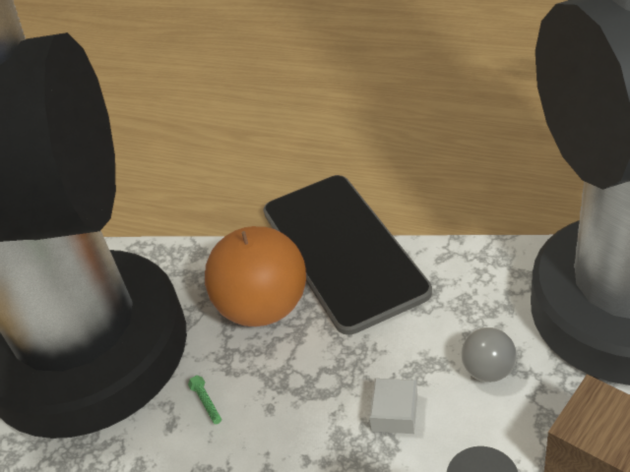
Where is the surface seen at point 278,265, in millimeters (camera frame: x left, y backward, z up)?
(24, -550, -20)

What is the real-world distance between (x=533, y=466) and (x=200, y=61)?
54.1 centimetres

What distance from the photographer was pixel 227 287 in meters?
0.55

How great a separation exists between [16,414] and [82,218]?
0.17 m

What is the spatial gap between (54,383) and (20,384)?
2.3 cm

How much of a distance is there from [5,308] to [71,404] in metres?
0.07

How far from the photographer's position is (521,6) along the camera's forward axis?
84.5cm

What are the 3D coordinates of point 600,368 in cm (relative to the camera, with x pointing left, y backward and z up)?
(-17.3, -50.9, -8.0)

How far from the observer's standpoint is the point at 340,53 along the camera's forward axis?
82.9cm

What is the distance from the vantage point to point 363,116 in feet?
2.46

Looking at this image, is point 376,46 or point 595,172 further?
point 376,46

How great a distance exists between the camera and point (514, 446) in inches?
19.49

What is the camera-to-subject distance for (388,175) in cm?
68.9

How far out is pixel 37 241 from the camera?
1.539ft

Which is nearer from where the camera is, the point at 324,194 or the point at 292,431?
the point at 292,431

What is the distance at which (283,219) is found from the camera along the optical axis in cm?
65.2

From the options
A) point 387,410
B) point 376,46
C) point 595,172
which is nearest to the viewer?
point 595,172
